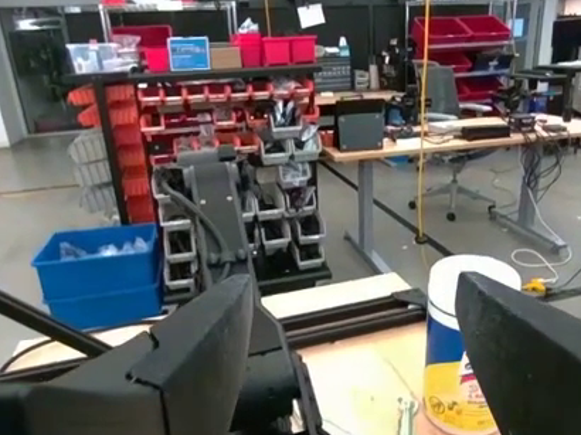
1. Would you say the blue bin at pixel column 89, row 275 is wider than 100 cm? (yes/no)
no
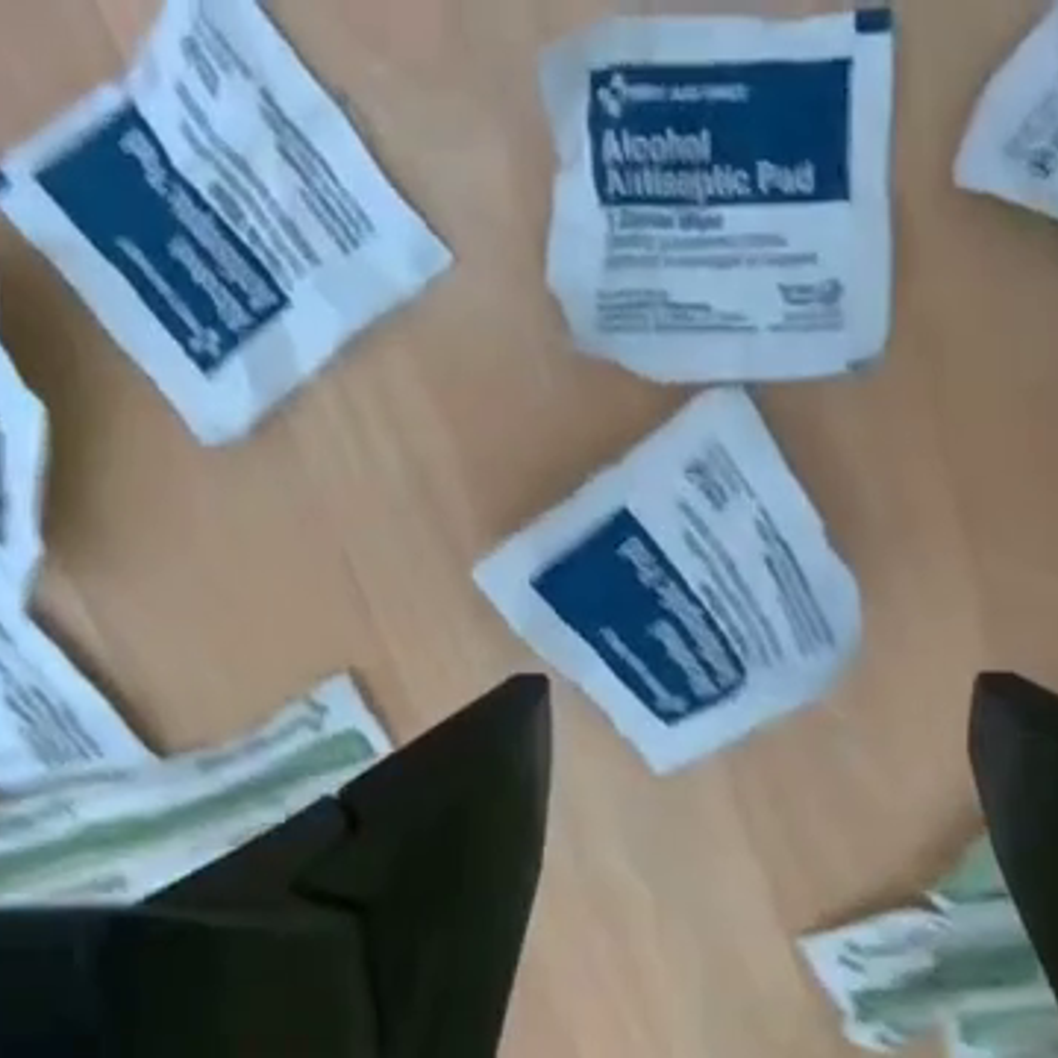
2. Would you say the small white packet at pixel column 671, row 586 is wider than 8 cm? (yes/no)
no
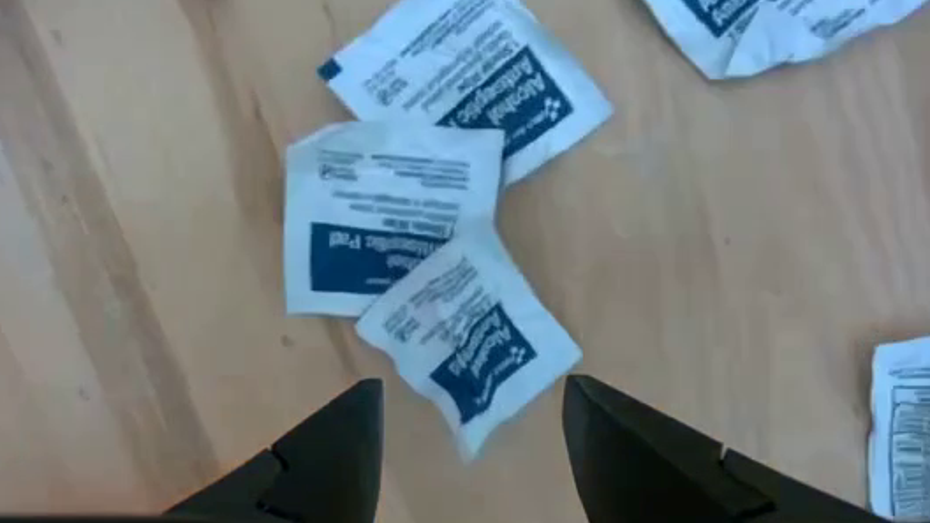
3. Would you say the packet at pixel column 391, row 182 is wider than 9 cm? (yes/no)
no
